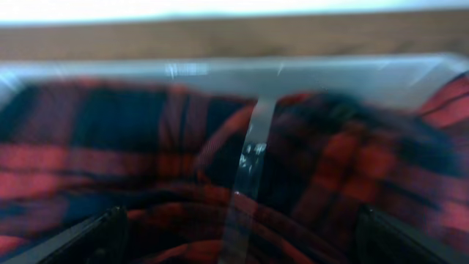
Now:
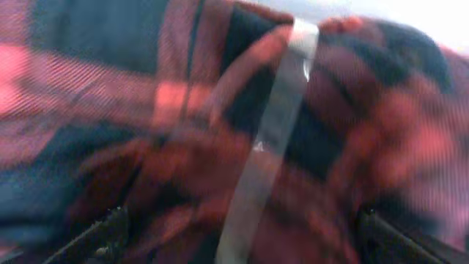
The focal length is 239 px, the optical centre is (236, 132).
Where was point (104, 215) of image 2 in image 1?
on the gripper
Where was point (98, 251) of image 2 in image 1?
on the gripper
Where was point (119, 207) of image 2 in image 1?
on the gripper
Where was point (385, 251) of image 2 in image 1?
on the gripper
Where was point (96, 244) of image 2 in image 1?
on the gripper
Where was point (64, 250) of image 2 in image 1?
on the gripper
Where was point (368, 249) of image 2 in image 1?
on the gripper
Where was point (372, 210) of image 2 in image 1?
on the gripper
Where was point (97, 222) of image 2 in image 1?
on the gripper
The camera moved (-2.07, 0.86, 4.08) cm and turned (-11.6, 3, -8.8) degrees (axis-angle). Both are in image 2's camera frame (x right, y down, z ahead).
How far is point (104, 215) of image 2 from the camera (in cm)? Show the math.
Same point in image 1: it moves with the camera, so can't triangulate
Estimated depth: about 8.4 cm
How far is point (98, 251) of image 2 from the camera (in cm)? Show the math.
Same point in image 1: it moves with the camera, so can't triangulate
Estimated depth: about 8.2 cm
